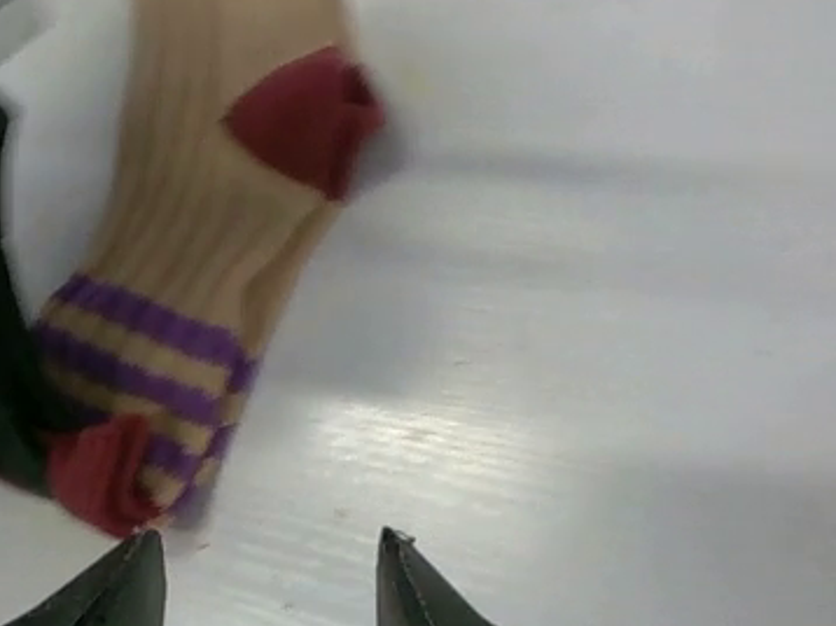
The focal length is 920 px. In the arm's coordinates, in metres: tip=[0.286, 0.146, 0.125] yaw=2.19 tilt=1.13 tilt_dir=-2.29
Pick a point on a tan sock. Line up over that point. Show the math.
Tan sock: at (251, 113)
Where the gripper would land: (472, 589)
Gap right in the picture ~ -0.060 m
Gap up in the picture ~ 0.147 m
Picture right, in the arm's axes = (cos(yaw), sin(yaw)) = (cos(2.19), sin(2.19)) = (-0.580, 0.814)
Picture up, in the arm's axes = (-sin(yaw), cos(yaw)) = (-0.814, -0.580)
Move = gap right * picture right + gap up * picture up = -0.060 * (-0.580, 0.814) + 0.147 * (-0.814, -0.580) = (-0.085, -0.134) m
Target = tip + move = (0.286, 0.146) + (-0.085, -0.134) = (0.201, 0.012) m
Length of the move = sqrt((-0.085)**2 + (-0.134)**2) = 0.159 m
Already lined up (within 0.02 m)? 0.159 >= 0.02, so no
